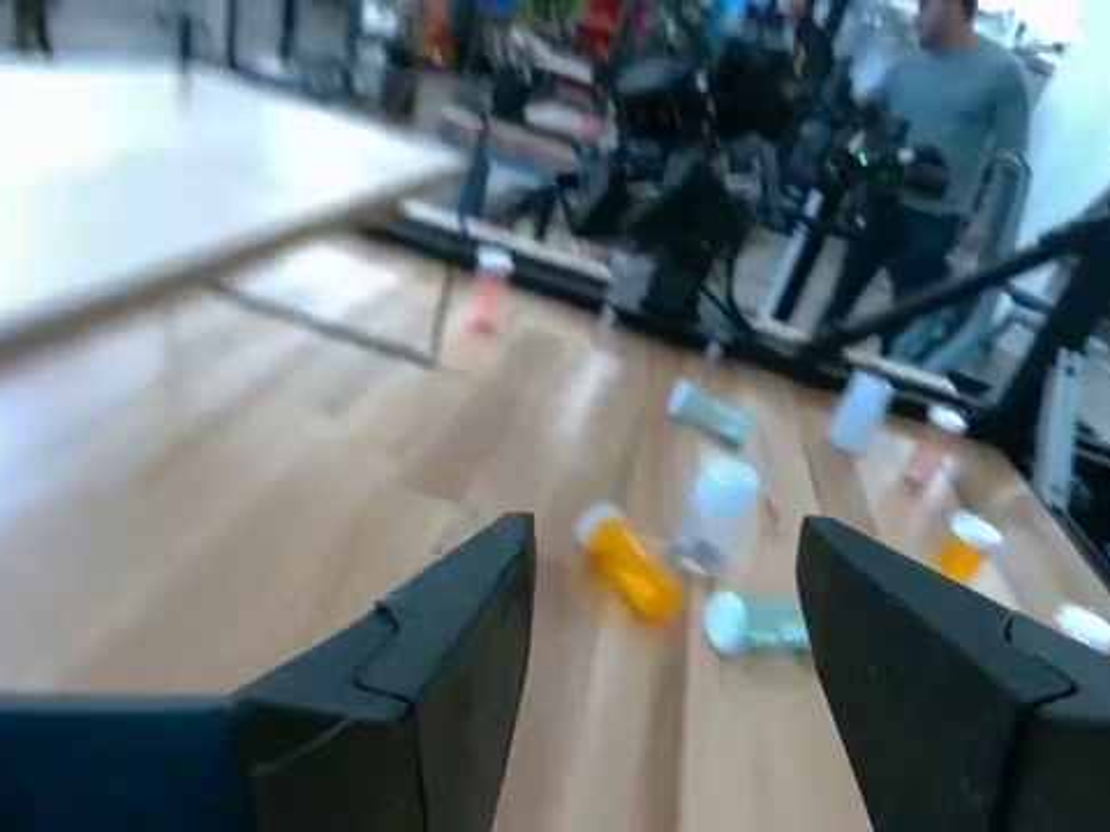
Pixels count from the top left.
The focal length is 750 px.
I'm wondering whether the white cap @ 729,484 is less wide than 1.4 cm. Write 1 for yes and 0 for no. 0
